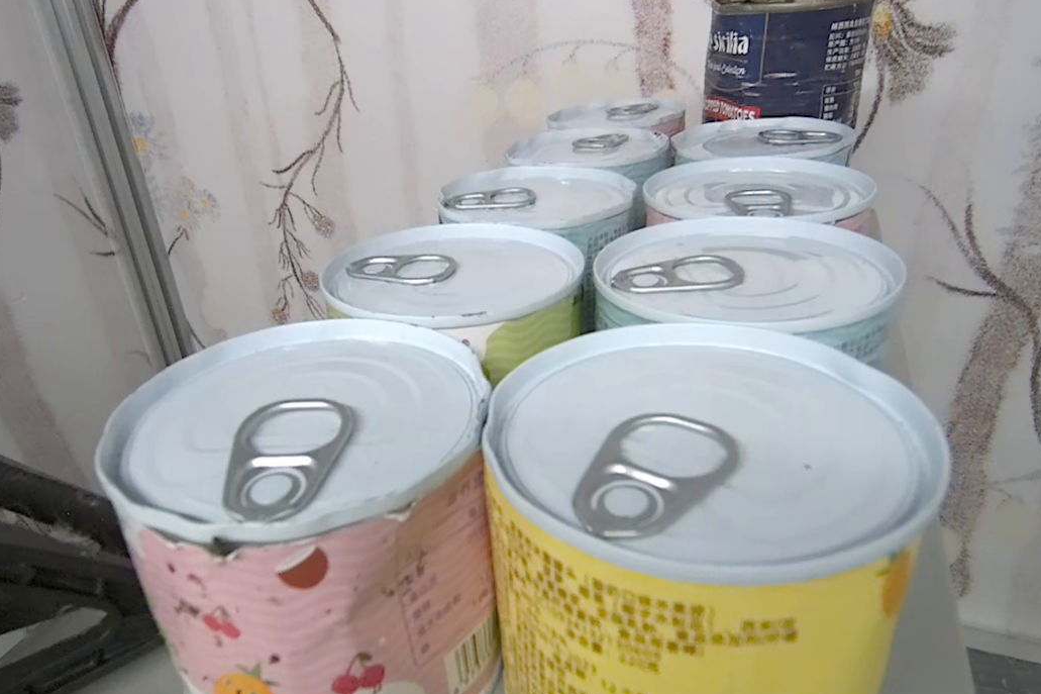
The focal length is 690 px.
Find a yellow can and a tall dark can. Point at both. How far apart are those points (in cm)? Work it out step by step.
Yellow can: at (720, 473), depth ≈ 10.9 cm
Tall dark can: at (787, 39), depth ≈ 30.7 cm
Difference in the image plane ≈ 19.1 cm
Depth difference = 30.7 - 10.9 = 19.8 cm
Distance = √(difference in the image plane² + depth difference²) = √(19.1² + 19.8²) = 27.5 cm
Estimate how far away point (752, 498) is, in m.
0.103
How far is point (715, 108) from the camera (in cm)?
34.8
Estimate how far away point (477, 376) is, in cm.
14.0
